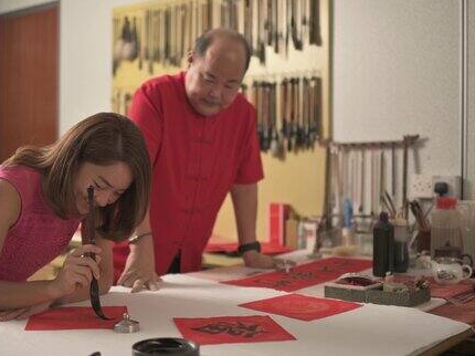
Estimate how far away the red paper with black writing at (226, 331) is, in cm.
133.5
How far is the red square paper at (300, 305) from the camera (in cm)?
157.3
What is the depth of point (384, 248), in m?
2.04
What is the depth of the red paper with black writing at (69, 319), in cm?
139.9
